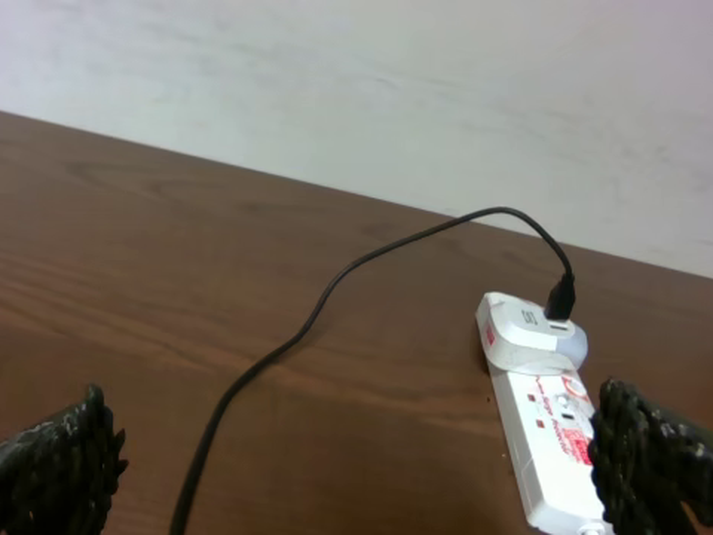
The camera's distance to the spot at (437, 185) comes out to 606 millimetres.
From where the picture was taken, the spot at (651, 190) is about 586 millimetres away.
A straight line from the spot at (467, 237) to the spot at (309, 95) would be 248 millimetres long.
From the viewpoint of this photo, the spot at (309, 95) is 561 millimetres away.
As the crow flies, the spot at (437, 185) to the spot at (280, 170) is 199 millimetres.
The z-distance from the camera to the spot at (467, 237) is 572 millimetres.
